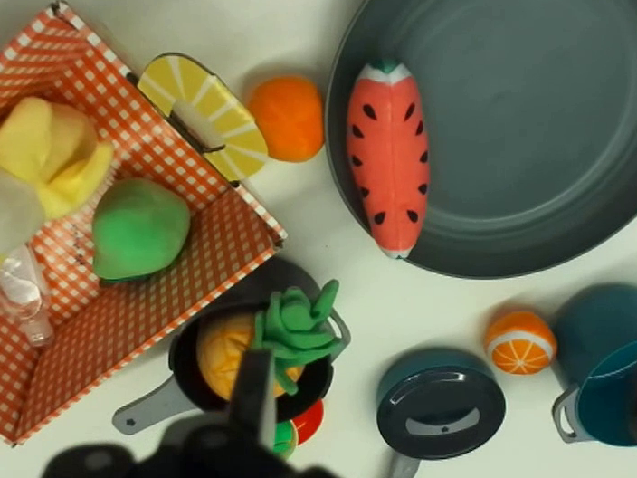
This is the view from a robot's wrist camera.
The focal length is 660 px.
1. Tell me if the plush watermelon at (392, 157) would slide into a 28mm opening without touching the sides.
no
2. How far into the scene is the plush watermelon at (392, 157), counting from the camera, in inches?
16.8in
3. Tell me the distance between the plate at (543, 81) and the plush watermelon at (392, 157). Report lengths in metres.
0.125m
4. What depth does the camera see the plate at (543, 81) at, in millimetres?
457mm
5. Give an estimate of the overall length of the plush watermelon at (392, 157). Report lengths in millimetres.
126mm
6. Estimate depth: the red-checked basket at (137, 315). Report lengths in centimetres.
46.7cm
